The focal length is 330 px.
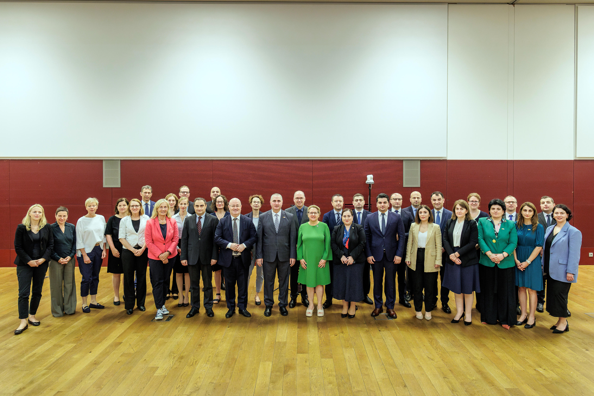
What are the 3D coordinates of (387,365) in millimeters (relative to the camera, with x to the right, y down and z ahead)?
(896, 1654, 3277)

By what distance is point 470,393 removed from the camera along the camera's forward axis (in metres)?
2.81

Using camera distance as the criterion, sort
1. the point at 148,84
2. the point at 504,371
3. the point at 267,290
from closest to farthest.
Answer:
the point at 504,371
the point at 267,290
the point at 148,84

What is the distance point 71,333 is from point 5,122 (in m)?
6.31

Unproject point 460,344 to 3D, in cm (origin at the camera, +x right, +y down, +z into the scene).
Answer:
(182, 163, 370)

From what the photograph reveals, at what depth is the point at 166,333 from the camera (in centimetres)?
402

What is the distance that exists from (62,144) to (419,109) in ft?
27.5

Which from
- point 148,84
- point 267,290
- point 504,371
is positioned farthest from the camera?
point 148,84

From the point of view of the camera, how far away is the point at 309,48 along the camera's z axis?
7.86 meters

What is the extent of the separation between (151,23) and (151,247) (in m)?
5.93

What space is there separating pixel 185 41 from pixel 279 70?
90.6 inches

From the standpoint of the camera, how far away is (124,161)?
7.81 metres

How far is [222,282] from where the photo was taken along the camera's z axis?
5.97 m

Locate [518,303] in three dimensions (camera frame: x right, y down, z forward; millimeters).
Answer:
(3206, 1526, 4805)

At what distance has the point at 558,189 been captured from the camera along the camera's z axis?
7.90 m

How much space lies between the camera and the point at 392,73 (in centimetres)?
789

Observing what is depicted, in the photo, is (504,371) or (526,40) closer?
(504,371)

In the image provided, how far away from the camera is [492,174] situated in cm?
790

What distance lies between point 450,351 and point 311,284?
1.78m

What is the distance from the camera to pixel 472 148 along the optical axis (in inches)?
311

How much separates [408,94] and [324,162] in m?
2.56

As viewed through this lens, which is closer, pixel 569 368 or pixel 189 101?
pixel 569 368

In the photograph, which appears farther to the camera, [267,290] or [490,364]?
[267,290]
